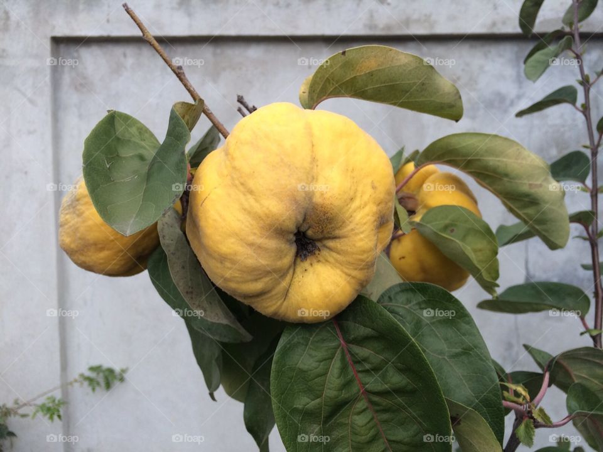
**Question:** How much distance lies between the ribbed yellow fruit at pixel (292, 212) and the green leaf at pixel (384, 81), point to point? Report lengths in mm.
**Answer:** 109

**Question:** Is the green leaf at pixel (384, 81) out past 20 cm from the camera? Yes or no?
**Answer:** yes

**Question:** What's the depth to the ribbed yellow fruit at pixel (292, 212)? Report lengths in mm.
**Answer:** 329

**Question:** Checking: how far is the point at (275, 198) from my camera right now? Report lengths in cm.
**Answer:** 32.6

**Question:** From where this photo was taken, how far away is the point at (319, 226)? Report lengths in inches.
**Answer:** 13.3

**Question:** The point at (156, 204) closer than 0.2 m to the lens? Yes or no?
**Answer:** no

